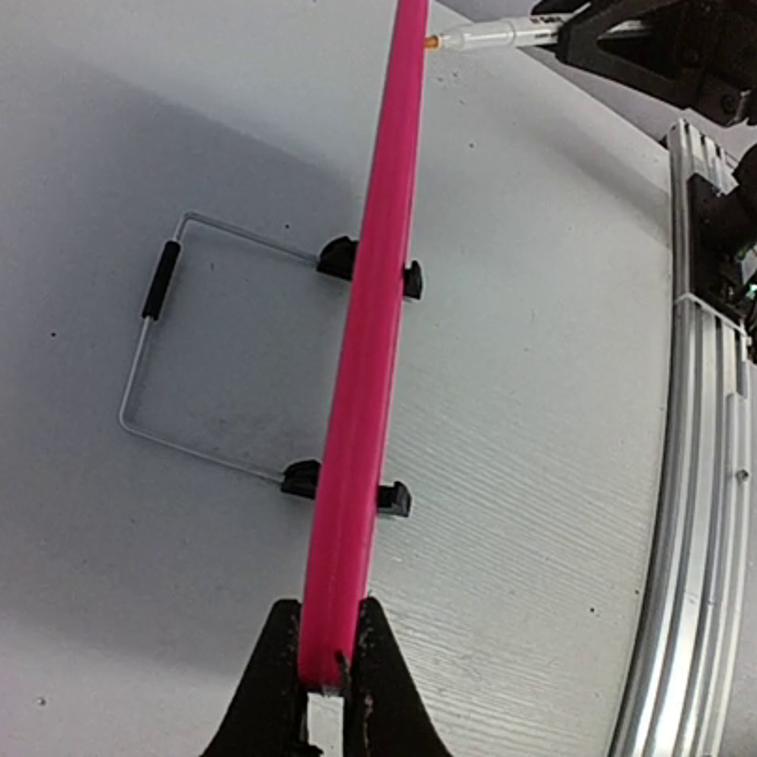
Which way, left or right in the camera view, would the pink bar at pixel (355, 452) need to slide to close the horizontal gap with the marker at pixel (518, 30)? -> Right
Of the statements the marker at pixel (518, 30) is nearer or the pink bar at pixel (355, 452) is nearer, regarding closeness to the lens, which one holds? -> The pink bar is nearer
If a gradient fades the image to black at its top edge, which of the pink bar at pixel (355, 452) or the marker at pixel (518, 30) would be dimmed more? -> The marker
